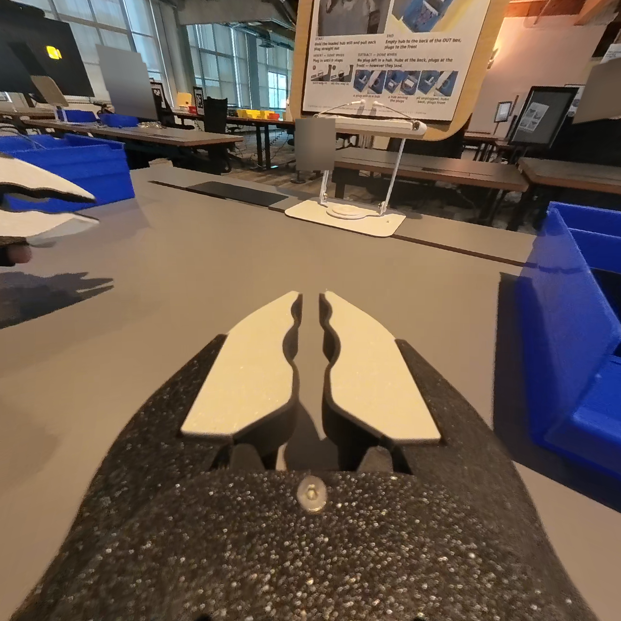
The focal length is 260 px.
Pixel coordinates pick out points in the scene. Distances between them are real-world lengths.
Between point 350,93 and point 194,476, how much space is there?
0.616 m

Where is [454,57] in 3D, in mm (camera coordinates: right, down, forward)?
(223, -393, 404)

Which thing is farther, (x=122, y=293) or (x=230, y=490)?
(x=122, y=293)

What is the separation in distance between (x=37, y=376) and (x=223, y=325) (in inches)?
5.75

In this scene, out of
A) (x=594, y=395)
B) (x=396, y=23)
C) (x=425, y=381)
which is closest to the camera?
(x=425, y=381)

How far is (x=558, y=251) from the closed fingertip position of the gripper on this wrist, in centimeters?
25.0

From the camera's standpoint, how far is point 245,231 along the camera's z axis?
46.0 cm

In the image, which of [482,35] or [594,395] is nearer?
[594,395]

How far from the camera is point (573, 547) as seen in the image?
0.458 ft

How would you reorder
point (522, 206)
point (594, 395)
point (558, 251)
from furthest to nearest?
point (522, 206), point (558, 251), point (594, 395)

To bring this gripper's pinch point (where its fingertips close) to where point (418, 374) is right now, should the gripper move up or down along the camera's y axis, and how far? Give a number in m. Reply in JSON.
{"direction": "down", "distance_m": 0.030}

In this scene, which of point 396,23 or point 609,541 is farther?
point 396,23

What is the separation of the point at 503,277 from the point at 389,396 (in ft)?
1.306

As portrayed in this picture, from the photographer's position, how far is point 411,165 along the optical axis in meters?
1.604

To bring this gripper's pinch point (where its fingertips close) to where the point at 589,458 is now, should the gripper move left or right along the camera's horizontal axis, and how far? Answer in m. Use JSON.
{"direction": "right", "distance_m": 0.162}

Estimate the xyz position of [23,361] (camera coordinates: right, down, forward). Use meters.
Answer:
(-0.241, 0.042, 0.219)

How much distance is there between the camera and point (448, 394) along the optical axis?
72 mm

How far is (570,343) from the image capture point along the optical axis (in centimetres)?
16.6

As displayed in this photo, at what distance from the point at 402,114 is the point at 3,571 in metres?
0.644

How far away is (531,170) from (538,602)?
75.25 inches

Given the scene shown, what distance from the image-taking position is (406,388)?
74 millimetres

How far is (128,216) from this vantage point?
0.488 metres

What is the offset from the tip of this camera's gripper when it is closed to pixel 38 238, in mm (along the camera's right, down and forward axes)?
(-236, -52, 83)

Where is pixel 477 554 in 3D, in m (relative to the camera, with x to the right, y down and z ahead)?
(0.027, 0.039, 0.041)

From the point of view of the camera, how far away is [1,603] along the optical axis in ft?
0.378

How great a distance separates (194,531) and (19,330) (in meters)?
0.327

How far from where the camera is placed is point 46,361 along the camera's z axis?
220mm
